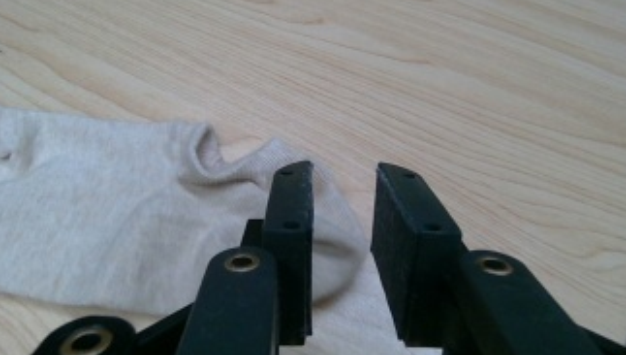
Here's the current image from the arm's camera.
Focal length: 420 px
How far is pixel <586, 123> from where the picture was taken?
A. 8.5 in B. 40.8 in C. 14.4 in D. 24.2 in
A
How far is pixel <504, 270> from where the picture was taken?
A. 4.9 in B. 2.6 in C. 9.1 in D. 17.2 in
B
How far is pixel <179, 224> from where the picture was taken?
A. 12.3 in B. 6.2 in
B
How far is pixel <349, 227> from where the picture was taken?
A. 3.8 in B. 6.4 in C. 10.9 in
B
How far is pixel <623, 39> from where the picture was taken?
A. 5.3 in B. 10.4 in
B
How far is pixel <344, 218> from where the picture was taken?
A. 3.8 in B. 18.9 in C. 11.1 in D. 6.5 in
D
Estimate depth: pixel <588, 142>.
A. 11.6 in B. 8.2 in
B
